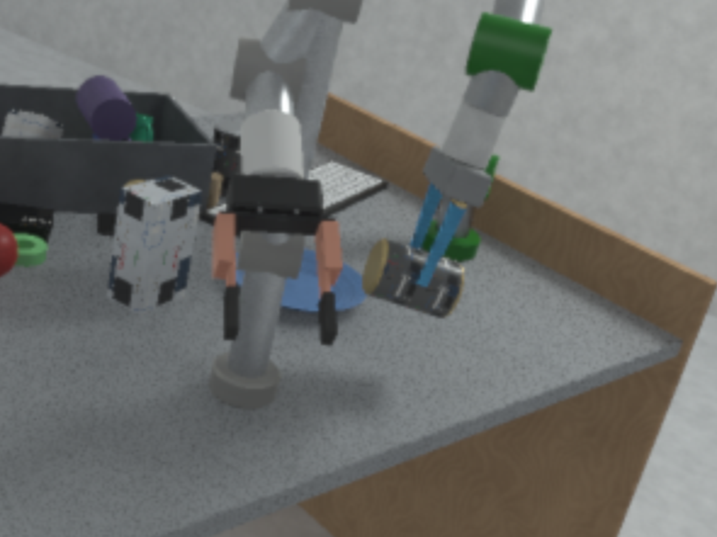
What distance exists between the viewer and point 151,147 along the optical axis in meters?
1.64

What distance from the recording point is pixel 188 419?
1.20m

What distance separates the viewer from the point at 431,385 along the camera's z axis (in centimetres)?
139.4

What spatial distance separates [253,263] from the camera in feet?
3.85

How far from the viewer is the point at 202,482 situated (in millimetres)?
1102

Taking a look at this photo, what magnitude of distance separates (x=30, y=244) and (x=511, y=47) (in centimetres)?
71.4

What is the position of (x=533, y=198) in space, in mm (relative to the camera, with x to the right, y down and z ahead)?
(295, -121, 1847)

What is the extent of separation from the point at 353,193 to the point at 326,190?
5.1 cm

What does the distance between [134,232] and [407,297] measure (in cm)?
35.8

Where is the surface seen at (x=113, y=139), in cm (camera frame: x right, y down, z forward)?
(-39.1, -20.6, 166.8)

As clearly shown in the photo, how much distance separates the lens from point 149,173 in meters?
1.66

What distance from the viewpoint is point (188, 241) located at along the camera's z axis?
141.6 cm

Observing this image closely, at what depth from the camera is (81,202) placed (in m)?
1.63
